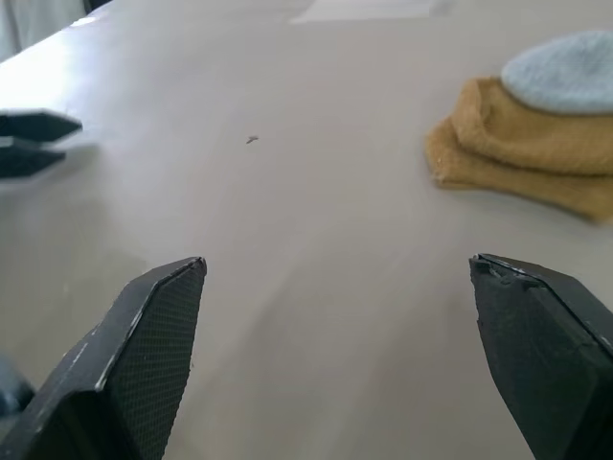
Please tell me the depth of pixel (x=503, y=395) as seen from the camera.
3.2 in
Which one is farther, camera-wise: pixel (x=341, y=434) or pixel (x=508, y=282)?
Pixel (x=341, y=434)
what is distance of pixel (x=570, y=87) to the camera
6.9 in
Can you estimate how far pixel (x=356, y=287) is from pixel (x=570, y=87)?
5.4 in
